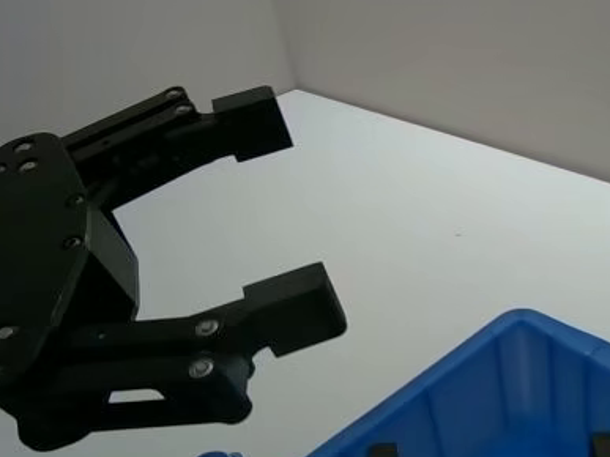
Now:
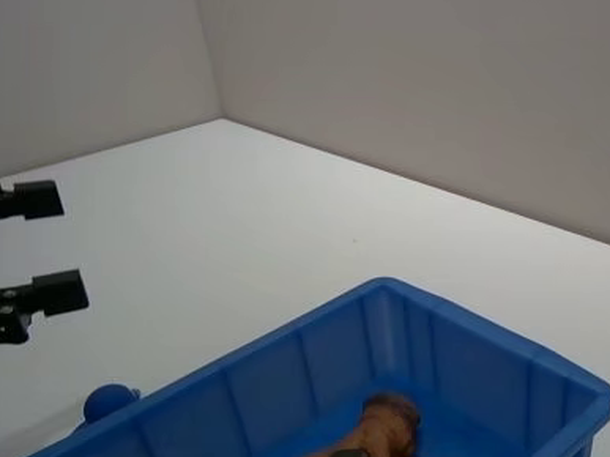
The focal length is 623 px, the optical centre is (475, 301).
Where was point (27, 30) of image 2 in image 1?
[89, 11]
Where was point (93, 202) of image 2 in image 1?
[171, 197]
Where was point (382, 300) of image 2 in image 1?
[519, 338]
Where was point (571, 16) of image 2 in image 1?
out of view
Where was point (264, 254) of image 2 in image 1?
[358, 256]
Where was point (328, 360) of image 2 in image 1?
[459, 416]
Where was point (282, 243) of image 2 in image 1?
[377, 241]
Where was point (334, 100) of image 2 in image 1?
[420, 65]
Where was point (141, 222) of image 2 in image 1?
[221, 220]
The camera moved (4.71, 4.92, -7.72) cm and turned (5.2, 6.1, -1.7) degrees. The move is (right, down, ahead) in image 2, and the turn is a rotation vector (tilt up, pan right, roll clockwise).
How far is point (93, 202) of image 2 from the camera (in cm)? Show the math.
Match in image 1: (171, 197)
Lens distortion: small
With the camera's turn undone = (171, 197) rotated by (-5.2, -6.1, 1.7) degrees = (91, 240)
Disparity in y = 240 - 202 = 38 px
Pixels from centre = 240 - 301 = -61 px
Depth = (focal length * move down - pixels from centre * move ahead) / disparity = (623 * 4.92 - (-61) * (-7.72)) / 38 = (3065.16 - 470.92) / 38 = 2594.24 / 38 = 68.3 cm
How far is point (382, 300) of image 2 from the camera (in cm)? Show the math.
Match in image 1: (519, 338)
Lens distortion: small
With the camera's turn undone = (519, 338) rotated by (-5.2, -6.1, 1.7) degrees = (451, 395)
Disparity in y = 395 - 300 = 95 px
Pixels from centre = 395 - 301 = 94 px
Depth = (focal length * move down - pixels from centre * move ahead) / disparity = (623 * 4.92 - 94 * (-7.72)) / 95 = (3065.16 - (-725.68)) / 95 = 3790.84 / 95 = 39.9 cm
